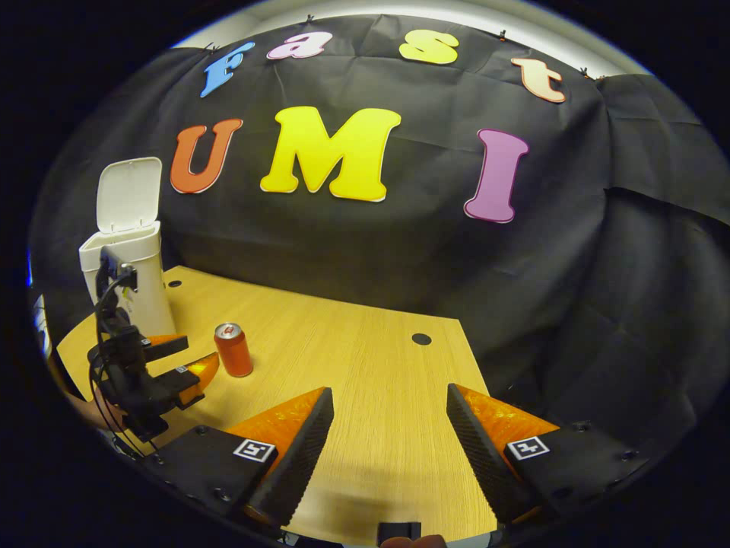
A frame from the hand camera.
Measured from the camera, the point at (585, 209) is fifty-three centimetres away.
Looking through the camera, the can seen at (233, 349) is about thirty-eight centimetres away.
The point at (356, 291) appears at a camera distance of seventy-five centimetres.
